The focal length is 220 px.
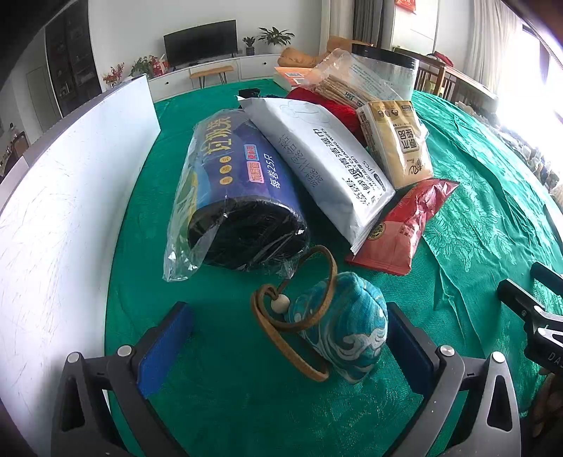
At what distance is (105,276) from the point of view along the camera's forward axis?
0.381 ft

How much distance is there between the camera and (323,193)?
119 millimetres

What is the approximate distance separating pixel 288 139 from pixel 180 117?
11.06 inches

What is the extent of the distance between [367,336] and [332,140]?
12.8cm

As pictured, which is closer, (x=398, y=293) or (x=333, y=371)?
(x=333, y=371)

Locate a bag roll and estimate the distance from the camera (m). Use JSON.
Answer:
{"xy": [239, 183], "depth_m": 0.091}

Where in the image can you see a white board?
[70, 197]

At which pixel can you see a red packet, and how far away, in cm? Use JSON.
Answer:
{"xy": [405, 225], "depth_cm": 11.3}

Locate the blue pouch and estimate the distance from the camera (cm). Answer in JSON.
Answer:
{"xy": [341, 327], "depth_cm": 7.8}

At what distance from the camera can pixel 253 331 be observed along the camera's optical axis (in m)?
0.107

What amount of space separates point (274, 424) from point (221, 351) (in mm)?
48

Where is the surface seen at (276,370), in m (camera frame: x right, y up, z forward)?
(-0.004, -0.065, 0.094)

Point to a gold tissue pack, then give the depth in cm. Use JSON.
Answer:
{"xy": [398, 144], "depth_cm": 14.6}

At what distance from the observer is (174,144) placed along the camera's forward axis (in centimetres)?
22.8

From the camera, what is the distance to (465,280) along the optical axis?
0.120m

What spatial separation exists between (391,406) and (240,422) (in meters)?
0.077

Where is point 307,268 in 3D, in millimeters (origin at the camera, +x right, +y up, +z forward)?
(14, -16, 130)

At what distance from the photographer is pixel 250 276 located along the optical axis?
126 millimetres

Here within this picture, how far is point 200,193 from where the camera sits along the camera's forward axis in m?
0.087

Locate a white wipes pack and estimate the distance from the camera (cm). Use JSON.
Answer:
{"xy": [317, 158], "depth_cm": 11.7}

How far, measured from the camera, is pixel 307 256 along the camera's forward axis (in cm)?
11.8

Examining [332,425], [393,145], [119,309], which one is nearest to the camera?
[332,425]
